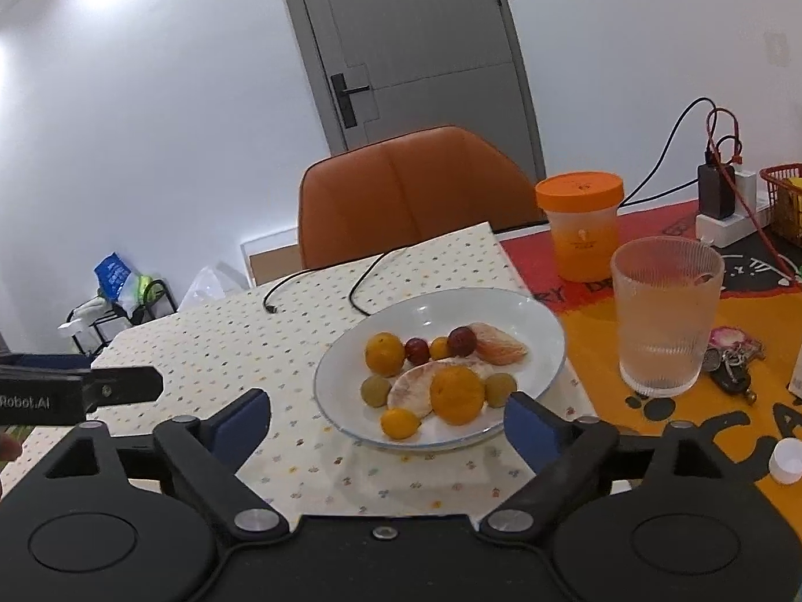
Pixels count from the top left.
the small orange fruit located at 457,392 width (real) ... 38 millimetres
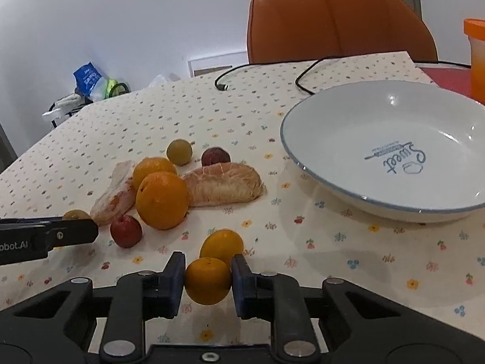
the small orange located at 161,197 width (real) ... 38 millimetres
